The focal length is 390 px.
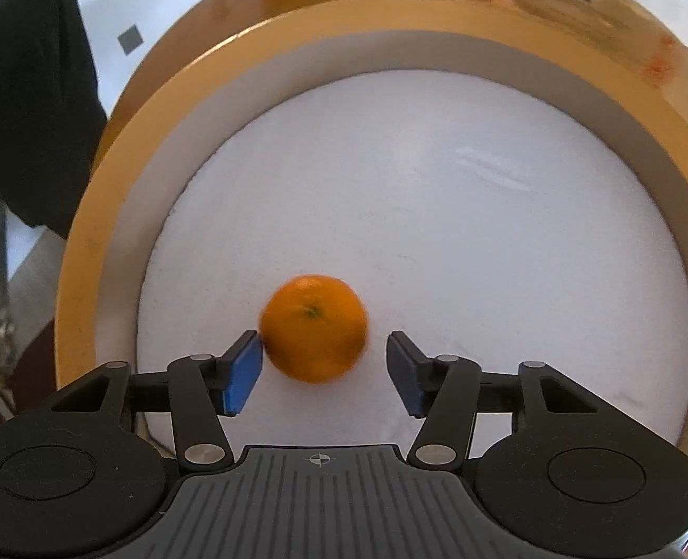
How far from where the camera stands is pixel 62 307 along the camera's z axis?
181mm

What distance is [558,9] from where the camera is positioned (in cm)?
28.9

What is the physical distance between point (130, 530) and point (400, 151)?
24.3 cm

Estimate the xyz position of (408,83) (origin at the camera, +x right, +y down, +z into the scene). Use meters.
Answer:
(0.049, -0.142, 0.258)

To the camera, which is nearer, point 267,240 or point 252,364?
point 252,364

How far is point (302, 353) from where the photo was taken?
0.133m

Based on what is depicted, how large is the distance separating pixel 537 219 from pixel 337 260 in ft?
0.415

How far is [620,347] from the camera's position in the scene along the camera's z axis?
0.186m

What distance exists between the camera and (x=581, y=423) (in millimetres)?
64

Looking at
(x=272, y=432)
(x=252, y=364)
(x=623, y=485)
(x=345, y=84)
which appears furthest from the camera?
(x=345, y=84)

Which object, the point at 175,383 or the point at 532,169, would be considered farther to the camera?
the point at 532,169

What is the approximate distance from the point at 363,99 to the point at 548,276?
17.0 cm

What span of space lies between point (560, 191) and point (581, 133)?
6.4 cm

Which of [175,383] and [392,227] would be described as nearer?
[175,383]

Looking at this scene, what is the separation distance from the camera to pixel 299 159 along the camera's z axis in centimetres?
24.6

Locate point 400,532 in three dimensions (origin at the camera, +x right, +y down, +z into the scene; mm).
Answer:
(8, 34, 45)

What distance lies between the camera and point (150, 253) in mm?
225

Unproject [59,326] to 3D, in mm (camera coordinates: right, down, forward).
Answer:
(-160, 29, 179)

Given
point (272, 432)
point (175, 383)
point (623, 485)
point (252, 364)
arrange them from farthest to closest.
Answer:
1. point (272, 432)
2. point (252, 364)
3. point (175, 383)
4. point (623, 485)

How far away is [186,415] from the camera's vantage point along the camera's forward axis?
70 millimetres

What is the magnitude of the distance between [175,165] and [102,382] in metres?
0.180

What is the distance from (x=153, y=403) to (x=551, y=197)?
24.0 cm

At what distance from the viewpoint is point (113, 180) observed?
0.627 feet
